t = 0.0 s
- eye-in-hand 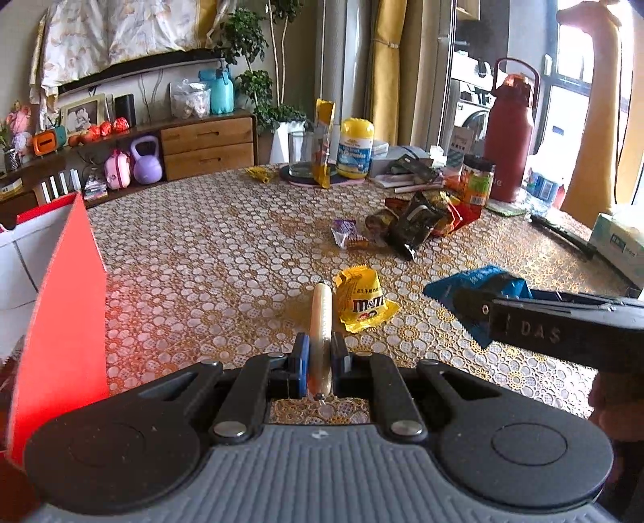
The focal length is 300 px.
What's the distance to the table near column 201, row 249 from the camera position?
326 millimetres
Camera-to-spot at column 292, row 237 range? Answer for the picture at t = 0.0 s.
354 millimetres
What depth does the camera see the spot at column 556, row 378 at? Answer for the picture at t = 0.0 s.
185 millimetres
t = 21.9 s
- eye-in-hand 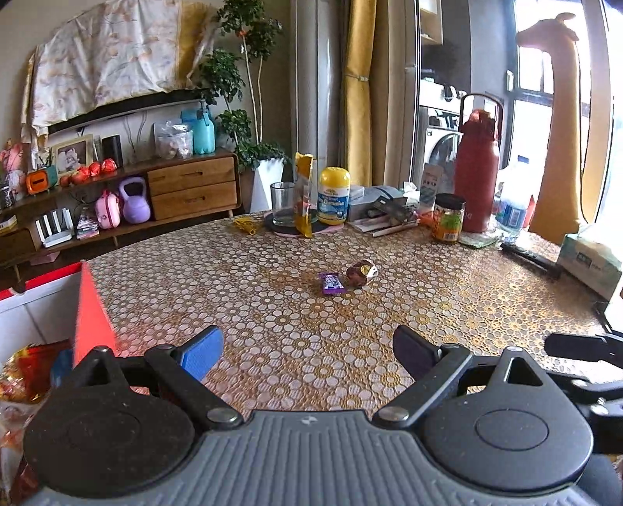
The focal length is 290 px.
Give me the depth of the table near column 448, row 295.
363 millimetres
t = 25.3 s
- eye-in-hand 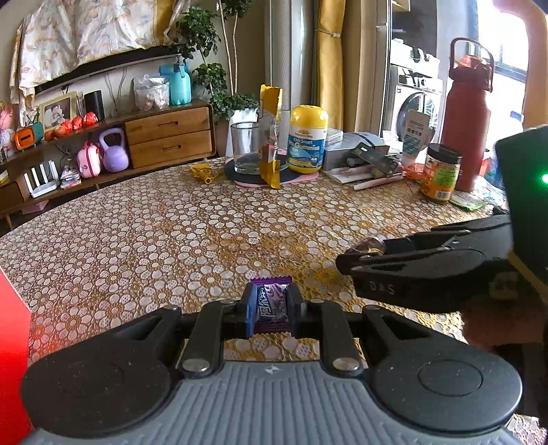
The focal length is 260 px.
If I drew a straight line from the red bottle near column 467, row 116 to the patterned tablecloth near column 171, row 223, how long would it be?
494 millimetres
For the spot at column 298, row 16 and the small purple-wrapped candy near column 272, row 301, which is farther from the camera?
the spot at column 298, row 16
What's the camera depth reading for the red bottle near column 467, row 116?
312 millimetres
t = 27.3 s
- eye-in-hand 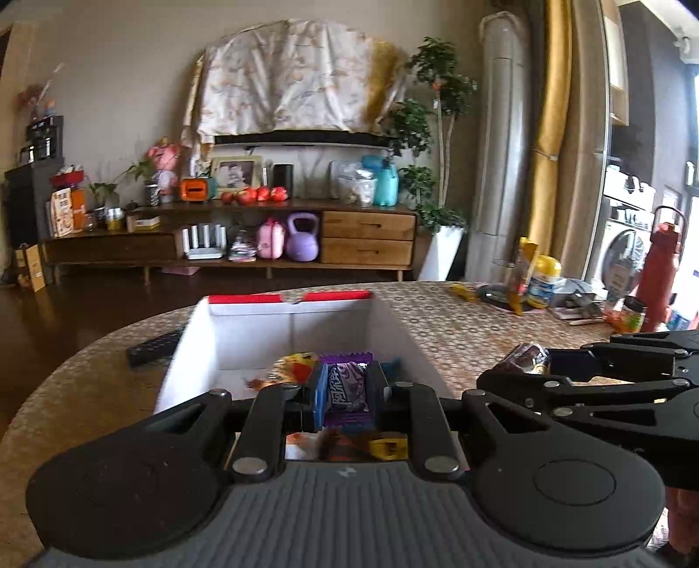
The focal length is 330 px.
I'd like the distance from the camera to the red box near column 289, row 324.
379 millimetres
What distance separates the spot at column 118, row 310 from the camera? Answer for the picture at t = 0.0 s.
237 millimetres
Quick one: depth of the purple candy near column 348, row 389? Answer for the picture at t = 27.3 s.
133 millimetres
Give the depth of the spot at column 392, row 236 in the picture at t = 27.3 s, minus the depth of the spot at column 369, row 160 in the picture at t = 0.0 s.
1151 millimetres
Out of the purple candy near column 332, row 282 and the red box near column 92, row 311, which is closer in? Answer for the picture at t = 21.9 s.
the red box
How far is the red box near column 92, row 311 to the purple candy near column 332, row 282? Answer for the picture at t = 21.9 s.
285 millimetres
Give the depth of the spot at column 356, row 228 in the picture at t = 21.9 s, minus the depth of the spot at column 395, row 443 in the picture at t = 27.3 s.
321 millimetres
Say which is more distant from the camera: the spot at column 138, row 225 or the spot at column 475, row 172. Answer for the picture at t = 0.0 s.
the spot at column 475, row 172
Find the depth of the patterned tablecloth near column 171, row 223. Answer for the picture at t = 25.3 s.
297 millimetres
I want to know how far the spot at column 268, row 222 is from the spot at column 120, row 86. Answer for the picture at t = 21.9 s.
1394 millimetres
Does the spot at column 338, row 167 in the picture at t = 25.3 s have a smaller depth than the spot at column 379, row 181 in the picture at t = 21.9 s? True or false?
true
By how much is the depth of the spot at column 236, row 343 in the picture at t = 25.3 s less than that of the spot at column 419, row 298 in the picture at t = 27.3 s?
459 millimetres
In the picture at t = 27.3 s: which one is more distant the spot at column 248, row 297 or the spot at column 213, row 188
the spot at column 213, row 188
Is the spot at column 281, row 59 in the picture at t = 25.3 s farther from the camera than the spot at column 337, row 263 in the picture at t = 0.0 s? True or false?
true
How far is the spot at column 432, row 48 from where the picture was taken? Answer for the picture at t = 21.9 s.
1712 millimetres
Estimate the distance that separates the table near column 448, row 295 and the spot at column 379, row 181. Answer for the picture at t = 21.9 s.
1341 millimetres
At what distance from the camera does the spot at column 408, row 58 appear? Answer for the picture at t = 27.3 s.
1490 millimetres
